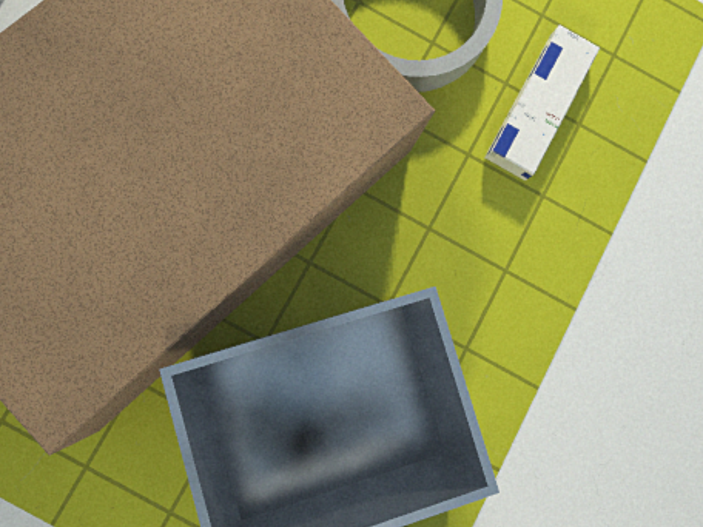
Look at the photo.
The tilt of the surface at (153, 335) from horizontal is 0 deg.
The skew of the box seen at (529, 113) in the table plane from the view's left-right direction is 61 deg.
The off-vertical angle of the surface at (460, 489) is 1 deg.
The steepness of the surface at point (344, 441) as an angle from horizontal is 0 deg.
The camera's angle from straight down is 7 deg.
